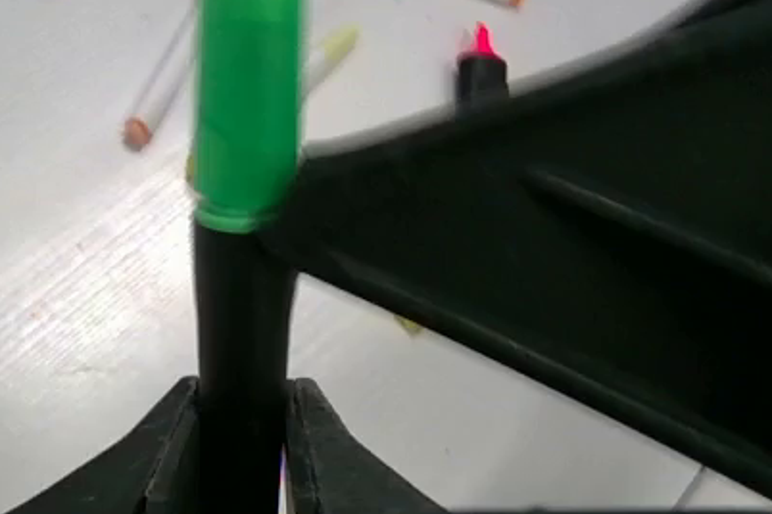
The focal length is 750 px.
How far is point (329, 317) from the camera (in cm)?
34.2
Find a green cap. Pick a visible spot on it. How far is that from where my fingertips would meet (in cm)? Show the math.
Where the fingertips would meet: at (246, 390), depth: about 14.9 cm
Green cap: at (252, 18), depth: about 10.2 cm
Forward = object depth - fingertip depth = 10.2 - 14.9 = -4.7 cm
Right of the fingertips: about 0.3 cm
Down from the fingertips: about -5.6 cm
Distance = sqrt(forward^2 + right^2 + down^2) = sqrt((-4.7)^2 + 0.3^2 + (-5.6)^2) = 7.3 cm
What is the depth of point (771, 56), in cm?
9.4
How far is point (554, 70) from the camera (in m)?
0.42
